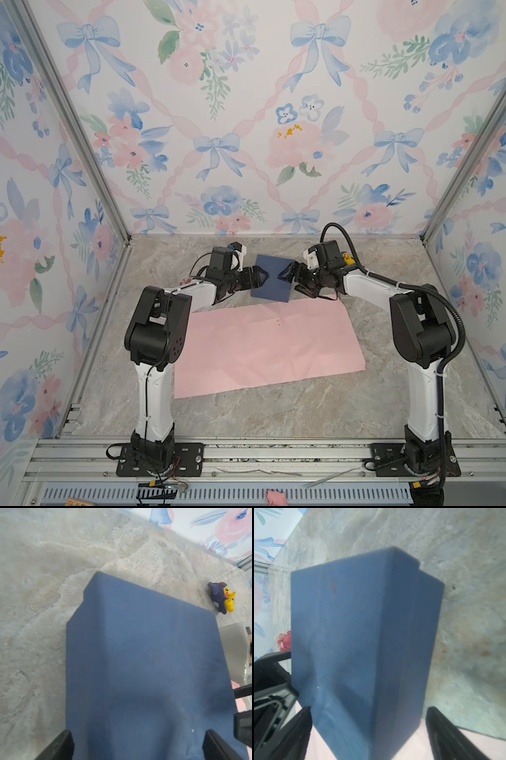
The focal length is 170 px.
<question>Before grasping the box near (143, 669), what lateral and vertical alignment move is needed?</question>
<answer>right: 0.003 metres, up: 0.028 metres</answer>
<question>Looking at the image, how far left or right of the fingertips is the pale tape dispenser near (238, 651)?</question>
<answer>right: 0.177 metres</answer>
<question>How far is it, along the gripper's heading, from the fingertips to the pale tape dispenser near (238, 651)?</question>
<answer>0.198 metres</answer>
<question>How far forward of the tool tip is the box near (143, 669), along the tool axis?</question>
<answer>0.021 metres</answer>
